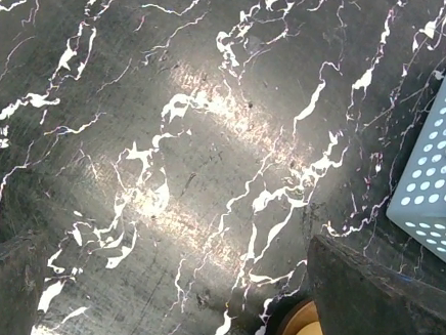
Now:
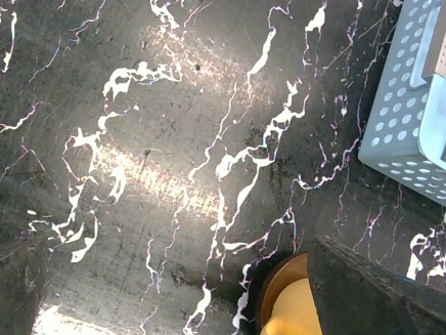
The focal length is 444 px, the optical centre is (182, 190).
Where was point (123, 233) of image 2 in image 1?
[158, 247]
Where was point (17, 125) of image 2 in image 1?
[79, 130]
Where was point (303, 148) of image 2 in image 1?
[336, 196]
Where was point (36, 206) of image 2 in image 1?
[83, 208]
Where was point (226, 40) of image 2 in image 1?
[279, 84]
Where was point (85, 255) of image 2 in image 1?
[120, 263]
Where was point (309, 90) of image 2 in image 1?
[348, 143]
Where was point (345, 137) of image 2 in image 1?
[376, 193]
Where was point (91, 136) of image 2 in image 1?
[144, 152]
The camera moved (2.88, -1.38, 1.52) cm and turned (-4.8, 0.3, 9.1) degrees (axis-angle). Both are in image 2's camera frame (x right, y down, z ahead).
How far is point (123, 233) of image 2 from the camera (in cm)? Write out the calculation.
Same point in image 1: (158, 247)
Lens distortion: small
With the camera's turn undone = (158, 247) rotated by (4.8, -0.3, -9.1) degrees = (162, 213)
Parallax in x = 162 - 123 = 39 px
Pixels from centre = 162 - 182 = -20 px
Depth = (focal length * move right - pixels from centre * move ahead) / parallax = (444 * 2.88 - (-20) * 1.52) / 39 = (1278.72 - (-30.4)) / 39 = 1309.12 / 39 = 33.6 cm
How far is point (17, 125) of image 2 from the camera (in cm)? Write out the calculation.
Same point in image 1: (79, 130)
Lens distortion: small
With the camera's turn undone = (79, 130) rotated by (4.8, -0.3, -9.1) degrees = (64, 109)
Parallax in x = 64 - 17 = 47 px
Pixels from centre = 64 - 182 = -118 px
Depth = (focal length * move right - pixels from centre * move ahead) / parallax = (444 * 2.88 - (-118) * 1.52) / 47 = (1278.72 - (-179.36)) / 47 = 1458.08 / 47 = 31.0 cm
